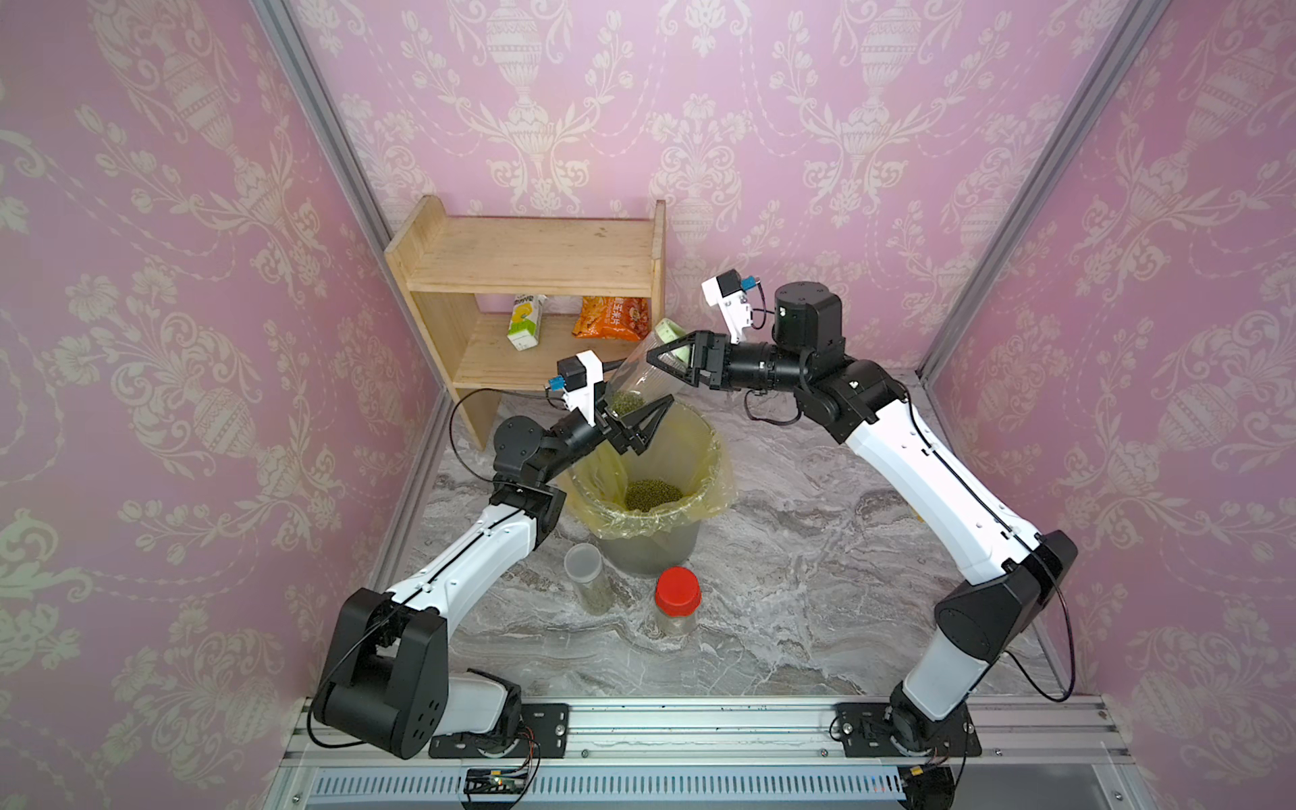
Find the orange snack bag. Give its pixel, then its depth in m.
(597, 317), 0.972 m
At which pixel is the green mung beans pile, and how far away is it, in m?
(640, 495), 0.972 m
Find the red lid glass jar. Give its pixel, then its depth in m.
(678, 591), 0.761 m
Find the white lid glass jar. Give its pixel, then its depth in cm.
(583, 562), 74.2 cm
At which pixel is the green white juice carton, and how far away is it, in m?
(526, 310), 0.971 m
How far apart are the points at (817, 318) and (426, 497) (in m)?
0.87
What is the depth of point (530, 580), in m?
0.91
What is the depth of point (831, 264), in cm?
103.1
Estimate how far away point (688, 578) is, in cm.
77.6
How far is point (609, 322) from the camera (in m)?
0.96
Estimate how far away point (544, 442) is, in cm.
57.2
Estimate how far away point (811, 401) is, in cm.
52.9
